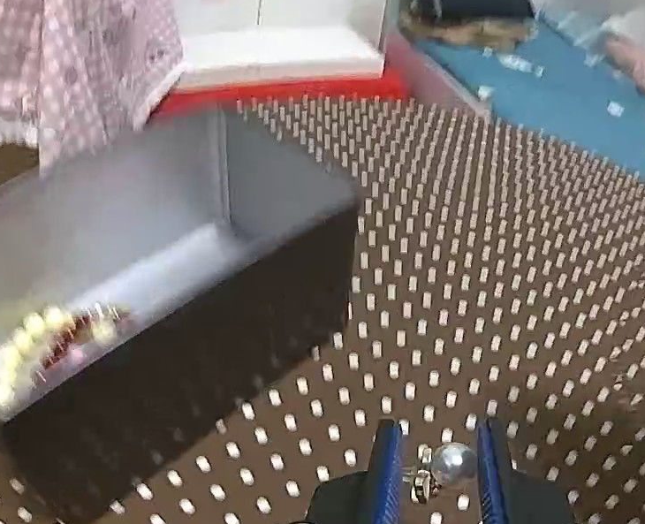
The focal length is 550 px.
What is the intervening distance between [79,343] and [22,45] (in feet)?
2.021

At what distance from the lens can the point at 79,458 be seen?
14.2 centimetres

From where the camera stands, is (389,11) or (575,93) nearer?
(575,93)

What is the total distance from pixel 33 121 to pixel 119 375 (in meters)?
0.666

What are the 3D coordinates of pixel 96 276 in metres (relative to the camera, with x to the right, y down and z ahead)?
(-0.103, 0.005, 0.233)

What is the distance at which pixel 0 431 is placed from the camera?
11.6cm

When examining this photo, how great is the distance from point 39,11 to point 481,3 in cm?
111.5

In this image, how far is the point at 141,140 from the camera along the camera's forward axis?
8.43 inches

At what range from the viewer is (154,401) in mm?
157

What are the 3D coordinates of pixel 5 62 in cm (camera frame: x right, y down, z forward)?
(-44.4, -26.9, 62.0)

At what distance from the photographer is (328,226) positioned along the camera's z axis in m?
0.181

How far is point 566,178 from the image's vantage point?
336 mm

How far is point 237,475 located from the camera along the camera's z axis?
17.8 cm

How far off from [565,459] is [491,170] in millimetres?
204

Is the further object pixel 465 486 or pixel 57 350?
pixel 57 350

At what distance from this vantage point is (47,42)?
61.7 cm

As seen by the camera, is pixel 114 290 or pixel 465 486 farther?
pixel 114 290
